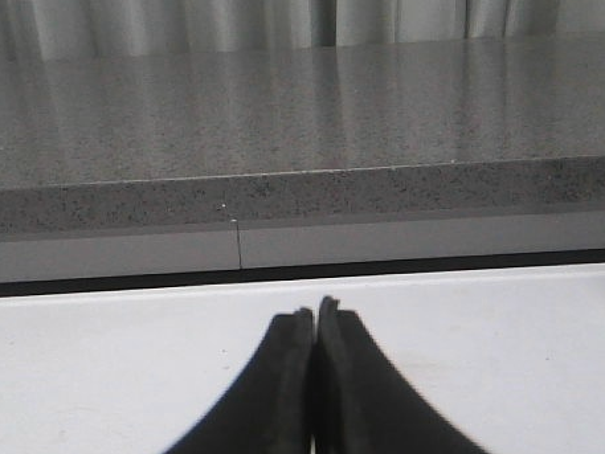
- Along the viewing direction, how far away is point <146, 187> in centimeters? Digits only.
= 51.2
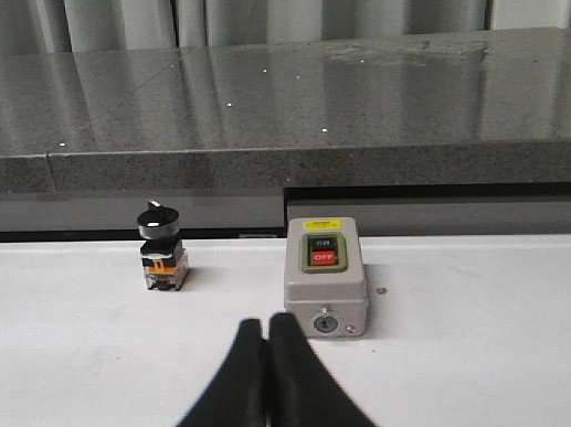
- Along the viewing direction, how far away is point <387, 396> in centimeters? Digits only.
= 34.5
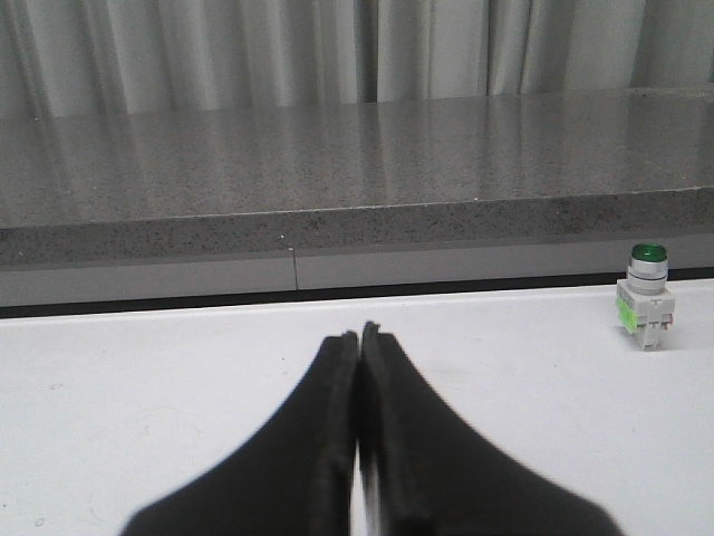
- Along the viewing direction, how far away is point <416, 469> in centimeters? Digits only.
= 6.8
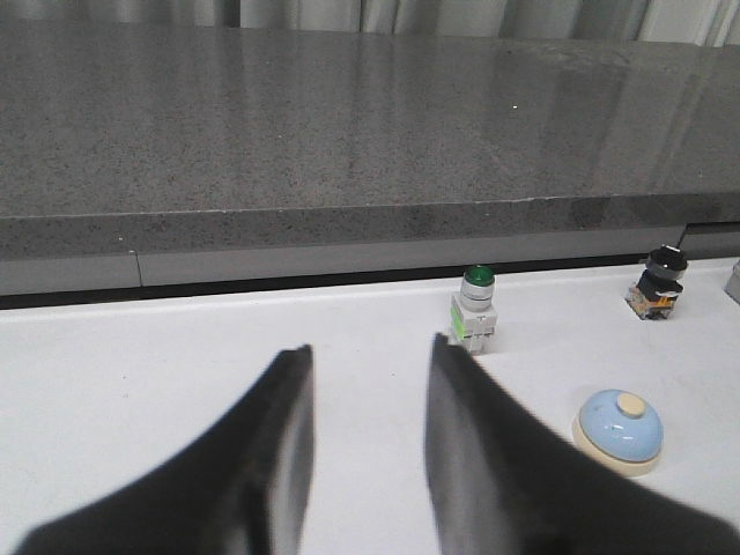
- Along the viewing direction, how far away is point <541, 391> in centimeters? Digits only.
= 47.8
